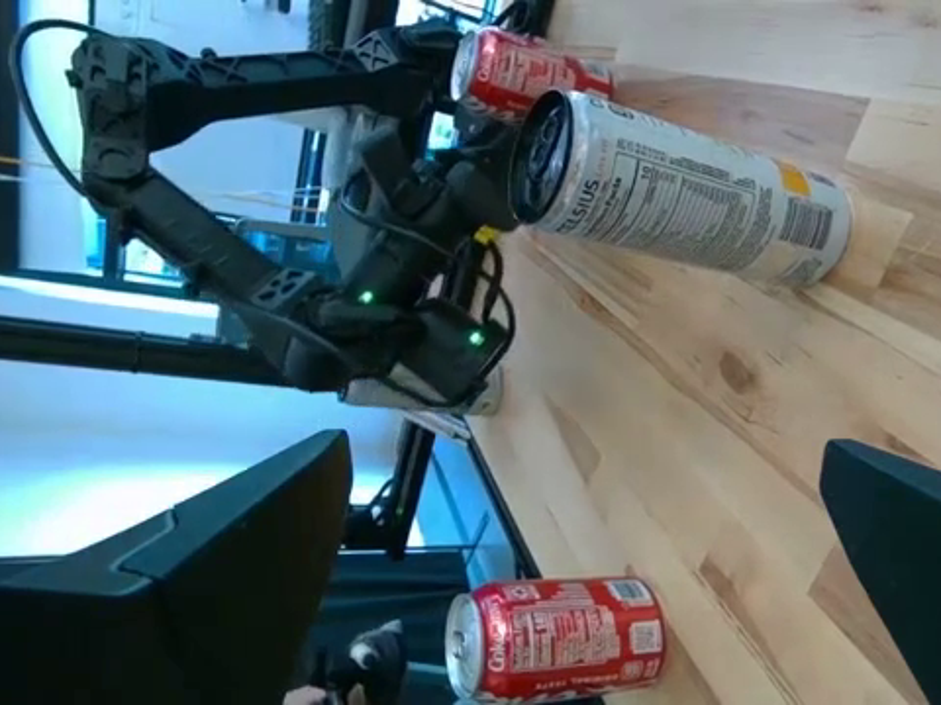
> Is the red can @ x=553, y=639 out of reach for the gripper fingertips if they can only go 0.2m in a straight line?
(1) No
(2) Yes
(2)
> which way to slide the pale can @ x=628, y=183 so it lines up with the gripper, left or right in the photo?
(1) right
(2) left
(2)
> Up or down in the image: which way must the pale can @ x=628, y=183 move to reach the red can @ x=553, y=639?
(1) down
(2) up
(1)
